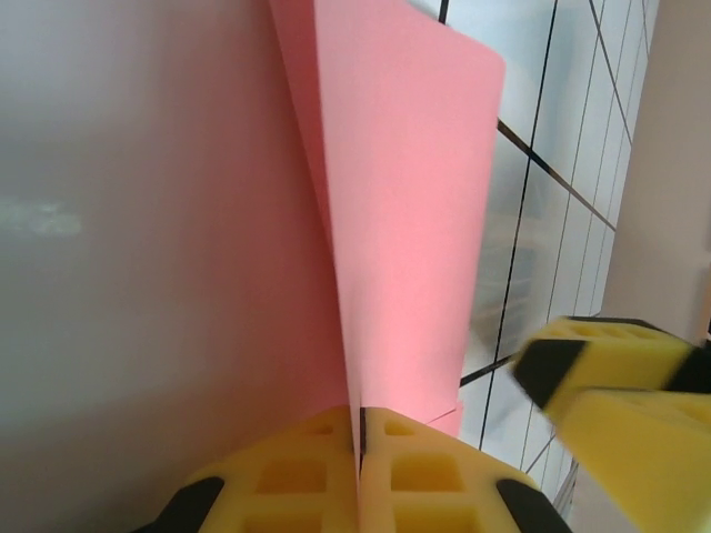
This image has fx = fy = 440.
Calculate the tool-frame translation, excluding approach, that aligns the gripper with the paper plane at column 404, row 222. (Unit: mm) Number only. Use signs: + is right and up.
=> [12, 32]
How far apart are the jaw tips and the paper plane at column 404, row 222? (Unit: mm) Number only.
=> 53
